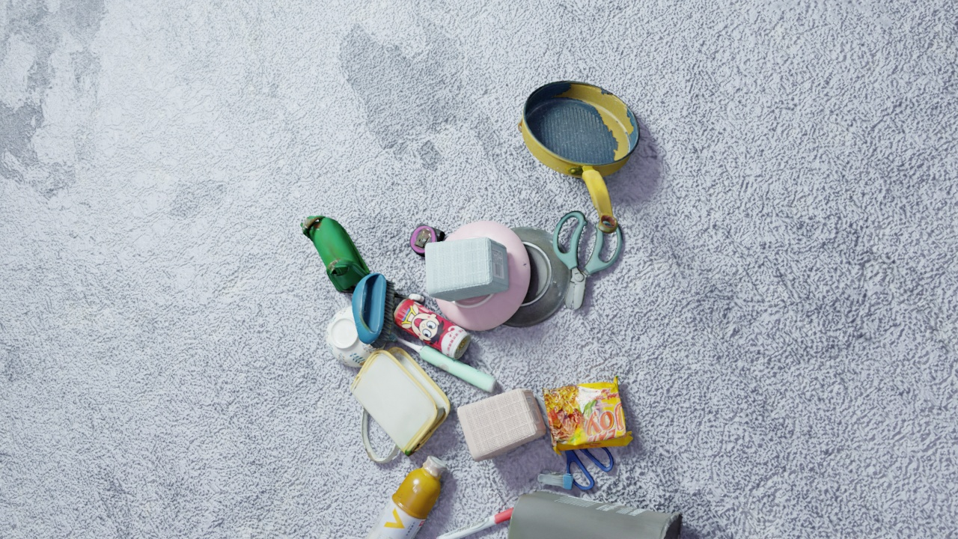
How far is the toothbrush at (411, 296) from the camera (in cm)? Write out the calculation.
Edge pixels: (338, 291), (425, 301)
True size across the view ~ 16.0 cm
Size in the image = sqrt((425 - 338)**2 + (301 - 291)**2) = 88 px
Focal length ~ 690 px
Depth = focal length * true size / size in the image = 690 * 16.0 / 88 = 125.5 cm
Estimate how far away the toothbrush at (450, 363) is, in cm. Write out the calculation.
Edge pixels: (393, 335), (495, 387)
True size across the view ~ 19.9 cm
Size in the image = sqrt((495 - 393)**2 + (387 - 335)**2) = 114 px
Depth = focal length * true size / size in the image = 690 * 19.9 / 114 = 120.4 cm
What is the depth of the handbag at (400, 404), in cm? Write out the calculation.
Edge pixels: (359, 371), (423, 444)
True size across the view ~ 16.9 cm
Size in the image = sqrt((423 - 359)**2 + (444 - 371)**2) = 97 px
Depth = focal length * true size / size in the image = 690 * 16.9 / 97 = 120.2 cm
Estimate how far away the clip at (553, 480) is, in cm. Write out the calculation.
Edge pixels: (537, 476), (573, 482)
True size across the view ~ 5.7 cm
Size in the image = sqrt((573 - 537)**2 + (482 - 476)**2) = 36 px
Depth = focal length * true size / size in the image = 690 * 5.7 / 36 = 109.2 cm
